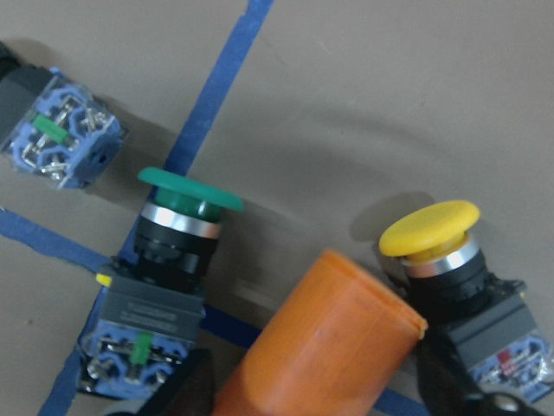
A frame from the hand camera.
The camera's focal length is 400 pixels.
From the look of it, pixel (147, 334) is 13cm from the camera.
Going straight from pixel (536, 258) to pixel (221, 238) covers 14cm.
Seen from the camera, pixel (70, 398) lies at a depth of 16cm.
Between pixel (221, 238) and pixel (30, 159), the greater distance from the camera belongs to pixel (221, 238).
Pixel (139, 321) is at a depth of 13cm.
